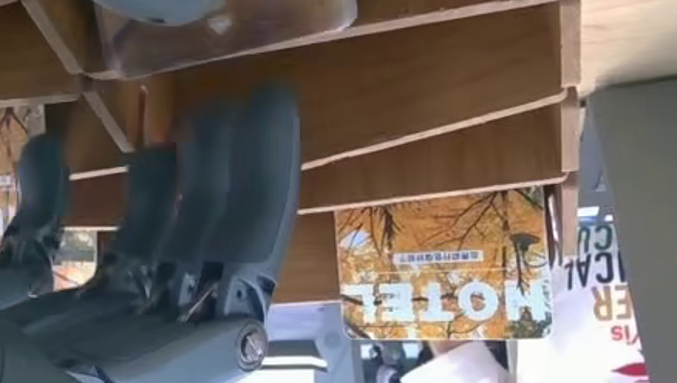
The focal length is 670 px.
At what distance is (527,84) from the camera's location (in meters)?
0.16

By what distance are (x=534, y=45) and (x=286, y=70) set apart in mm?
58

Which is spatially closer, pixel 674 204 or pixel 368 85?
pixel 368 85

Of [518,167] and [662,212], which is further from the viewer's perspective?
[662,212]

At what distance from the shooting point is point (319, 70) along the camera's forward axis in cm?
17.3

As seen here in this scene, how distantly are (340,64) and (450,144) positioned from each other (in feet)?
0.11

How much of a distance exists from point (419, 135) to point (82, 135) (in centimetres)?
8.6

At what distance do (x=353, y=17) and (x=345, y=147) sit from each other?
3.8cm

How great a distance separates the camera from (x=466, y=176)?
0.570ft

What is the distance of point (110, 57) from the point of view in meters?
0.14

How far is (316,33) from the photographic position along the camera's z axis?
0.14m

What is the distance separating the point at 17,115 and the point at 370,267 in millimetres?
106

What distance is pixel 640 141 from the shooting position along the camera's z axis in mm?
359

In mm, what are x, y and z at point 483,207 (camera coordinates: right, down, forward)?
(38, 4, 189)

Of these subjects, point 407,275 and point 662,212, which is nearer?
point 407,275

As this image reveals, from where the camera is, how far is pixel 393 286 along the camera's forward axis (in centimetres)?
19.2

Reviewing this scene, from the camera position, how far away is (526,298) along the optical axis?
0.19 m

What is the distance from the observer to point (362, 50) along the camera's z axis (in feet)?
0.56

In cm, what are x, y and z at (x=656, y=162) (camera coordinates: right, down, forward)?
(14.8, -1.3, 34.9)

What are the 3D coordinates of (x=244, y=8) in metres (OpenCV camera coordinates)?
(-0.019, -0.037, 0.133)

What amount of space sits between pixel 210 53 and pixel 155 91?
34mm
